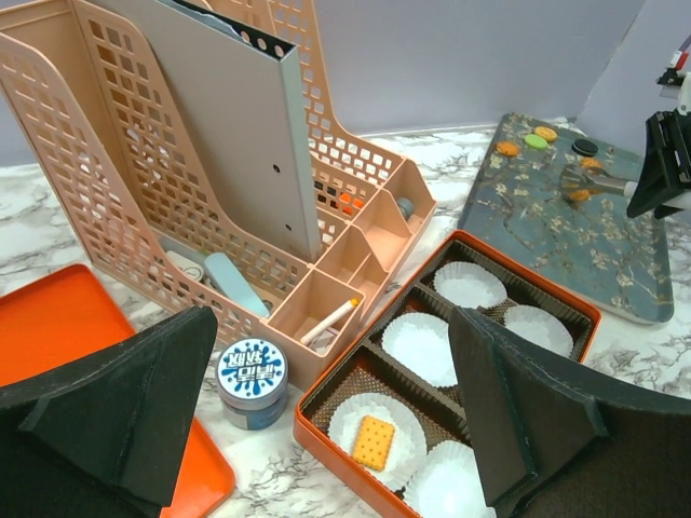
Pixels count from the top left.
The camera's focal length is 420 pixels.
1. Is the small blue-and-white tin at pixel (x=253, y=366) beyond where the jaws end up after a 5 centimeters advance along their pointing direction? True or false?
true
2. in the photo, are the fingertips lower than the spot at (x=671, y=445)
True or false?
false
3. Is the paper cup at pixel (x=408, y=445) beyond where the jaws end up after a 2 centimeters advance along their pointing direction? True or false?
true
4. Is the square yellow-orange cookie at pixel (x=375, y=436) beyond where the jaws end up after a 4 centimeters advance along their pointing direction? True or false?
true
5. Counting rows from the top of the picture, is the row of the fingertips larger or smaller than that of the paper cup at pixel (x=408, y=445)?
smaller
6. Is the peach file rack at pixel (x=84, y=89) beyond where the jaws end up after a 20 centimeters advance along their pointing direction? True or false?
true
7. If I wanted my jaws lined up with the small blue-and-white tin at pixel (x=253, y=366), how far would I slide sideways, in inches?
3.1 inches left
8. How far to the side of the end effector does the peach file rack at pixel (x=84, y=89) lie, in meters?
0.244 meters left
